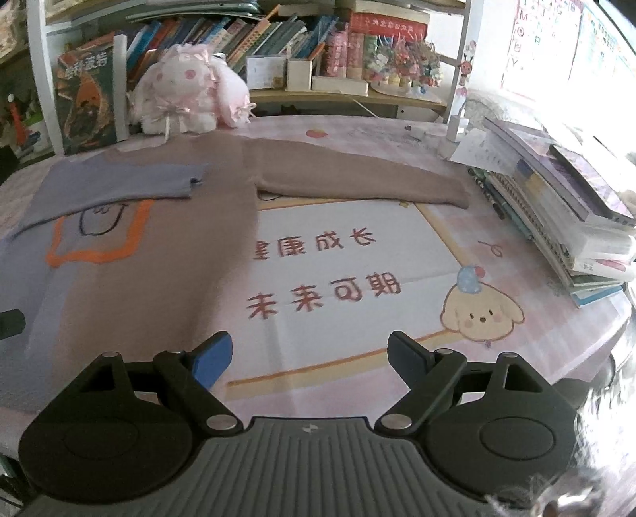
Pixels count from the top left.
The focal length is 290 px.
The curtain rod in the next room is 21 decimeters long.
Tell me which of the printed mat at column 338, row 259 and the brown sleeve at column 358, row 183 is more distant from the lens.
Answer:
the brown sleeve
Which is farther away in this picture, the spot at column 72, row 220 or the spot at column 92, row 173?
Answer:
the spot at column 92, row 173
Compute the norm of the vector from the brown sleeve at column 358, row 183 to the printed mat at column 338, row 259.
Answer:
139 millimetres
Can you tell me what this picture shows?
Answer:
A robot gripper faces a desk where a brown and grey-blue long-sleeved top lies on a pink printed cover, with a plush toy and a shelf of books behind it and a stack of books and papers to the right.
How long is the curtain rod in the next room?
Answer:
The curtain rod in the next room is 21 decimeters long.
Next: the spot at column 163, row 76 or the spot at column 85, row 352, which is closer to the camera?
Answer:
the spot at column 85, row 352
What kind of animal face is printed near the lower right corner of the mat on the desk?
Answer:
Dog
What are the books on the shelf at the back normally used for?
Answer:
Reading
